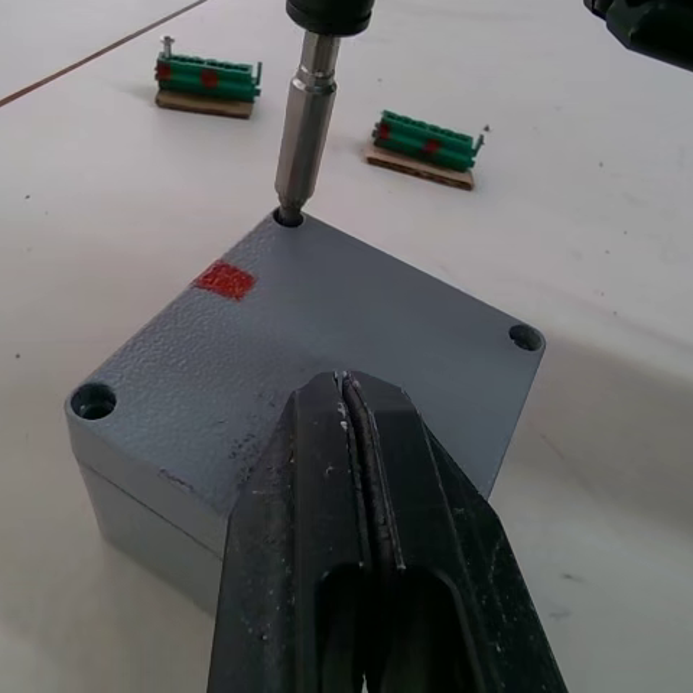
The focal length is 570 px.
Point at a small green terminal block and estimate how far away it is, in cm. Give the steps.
Pixel: (428, 143)
Edges: (374, 128), (476, 154)
Size in pixels = sqrt((476 - 374)^2 + (154 - 128)^2) = 105 px
Actual size: about 4.9 cm
Depth = focal length * actual size / size in pixels = 570 * 4.9 / 105 = 26.6 cm
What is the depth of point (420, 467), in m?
0.068
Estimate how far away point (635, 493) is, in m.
0.172
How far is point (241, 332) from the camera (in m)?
0.119
